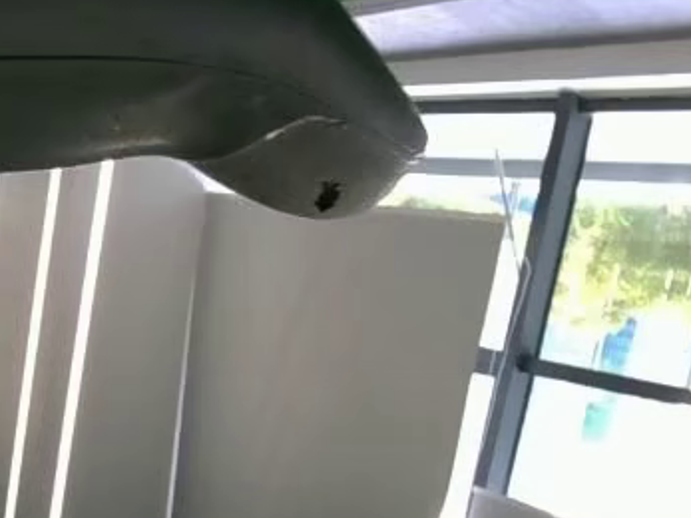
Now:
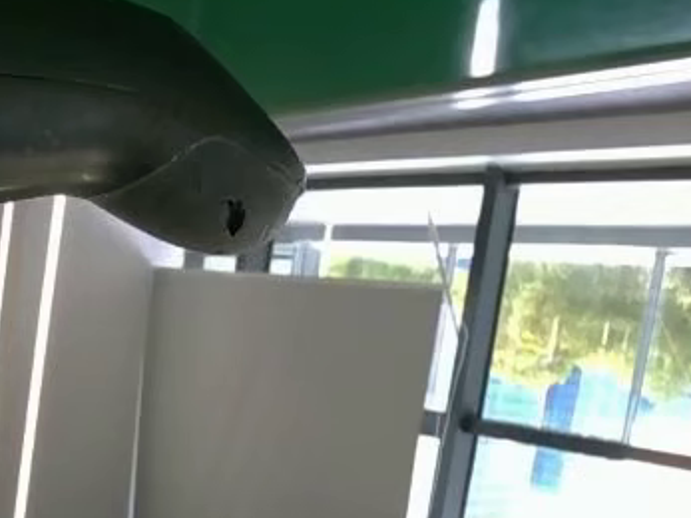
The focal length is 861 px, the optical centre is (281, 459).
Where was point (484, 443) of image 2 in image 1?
[540, 384]
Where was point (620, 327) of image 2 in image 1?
[682, 278]
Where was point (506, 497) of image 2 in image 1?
[559, 441]
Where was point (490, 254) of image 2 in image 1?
[558, 187]
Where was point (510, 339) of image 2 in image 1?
[566, 286]
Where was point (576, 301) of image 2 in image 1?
[637, 249]
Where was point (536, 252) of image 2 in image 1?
[602, 191]
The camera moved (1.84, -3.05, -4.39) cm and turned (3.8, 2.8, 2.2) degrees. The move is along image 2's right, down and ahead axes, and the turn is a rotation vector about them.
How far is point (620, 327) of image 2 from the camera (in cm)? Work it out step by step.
In image 1: (682, 278)
Lens distortion: small
With the camera's turn undone = (682, 278) rotated by (-3.8, -2.8, -2.2) degrees = (622, 326)
Parallax in x = 622 − 620 = 2 px, too small to triangulate
Depth by eye ≈ 296.2 cm
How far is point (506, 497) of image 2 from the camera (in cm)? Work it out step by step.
In image 1: (559, 441)
Lens distortion: small
With the camera's turn undone = (559, 441) rotated by (-3.8, -2.8, -2.2) degrees = (514, 488)
Parallax in y = 488 − 497 = -9 px, too small to triangulate
Depth by eye ≈ 317.2 cm
